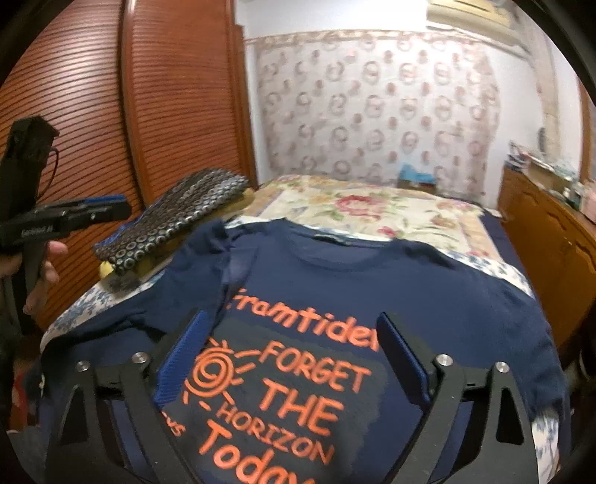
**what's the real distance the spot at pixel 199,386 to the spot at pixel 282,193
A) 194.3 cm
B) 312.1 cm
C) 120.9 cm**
C)

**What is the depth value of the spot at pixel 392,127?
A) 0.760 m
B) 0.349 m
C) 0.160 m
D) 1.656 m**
D)

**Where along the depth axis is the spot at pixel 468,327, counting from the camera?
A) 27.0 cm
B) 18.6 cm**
B)

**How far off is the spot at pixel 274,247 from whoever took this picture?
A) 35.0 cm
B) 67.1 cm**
A)

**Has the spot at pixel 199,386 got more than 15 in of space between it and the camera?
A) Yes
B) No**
B)

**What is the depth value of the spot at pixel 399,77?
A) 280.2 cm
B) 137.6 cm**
B)

